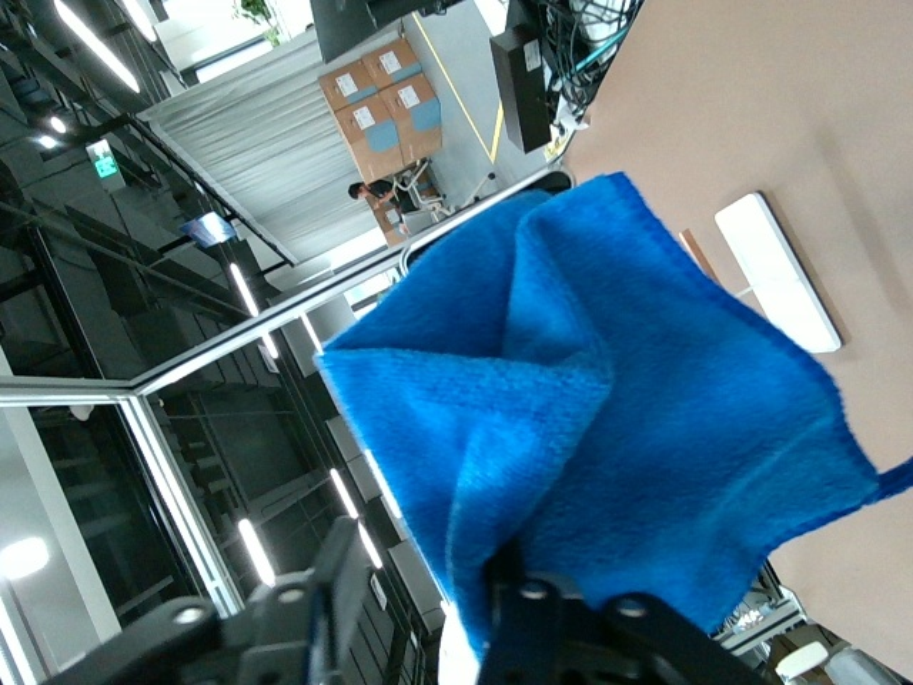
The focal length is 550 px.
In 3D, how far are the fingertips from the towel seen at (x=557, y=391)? My estimate: 2.8 inches.
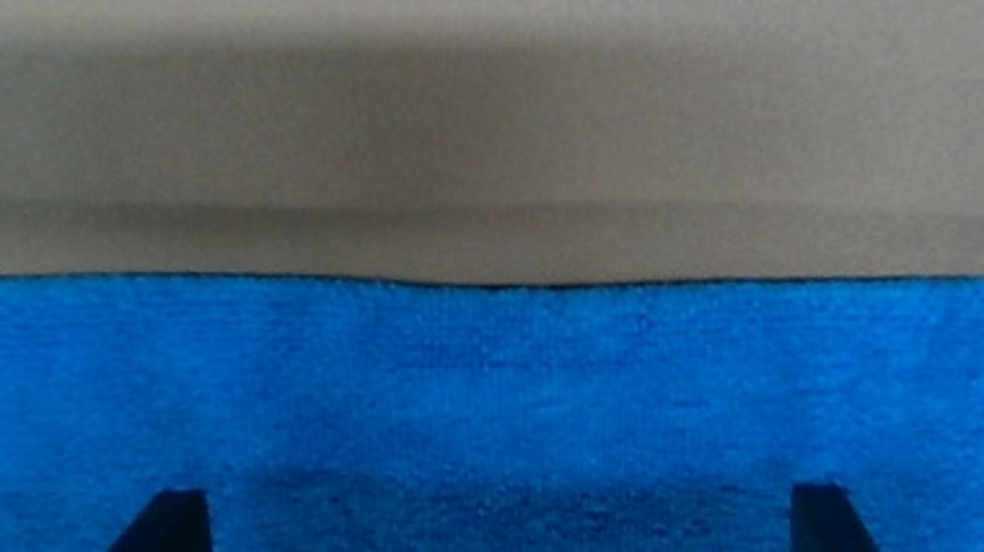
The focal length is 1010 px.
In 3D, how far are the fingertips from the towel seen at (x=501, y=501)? My estimate: 0.3 inches.
